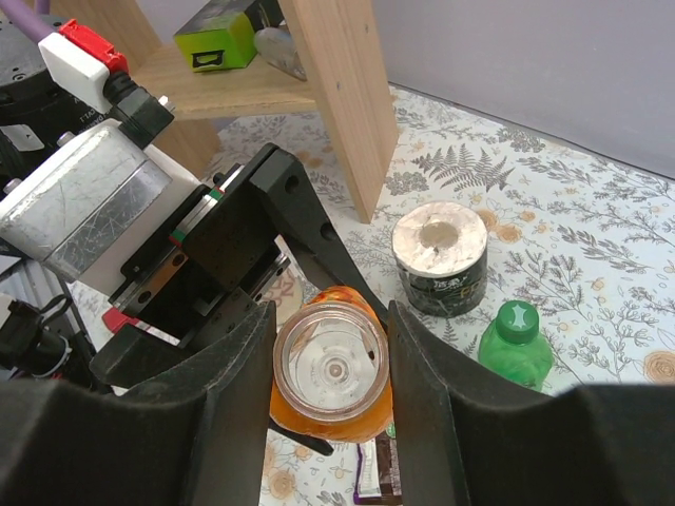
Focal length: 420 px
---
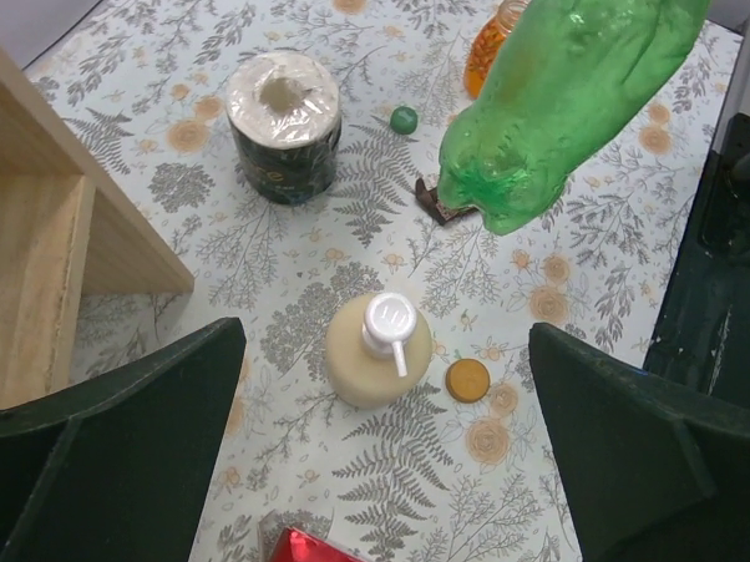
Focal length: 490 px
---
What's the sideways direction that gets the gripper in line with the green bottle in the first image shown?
Right.

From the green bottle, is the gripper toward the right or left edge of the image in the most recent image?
Left.

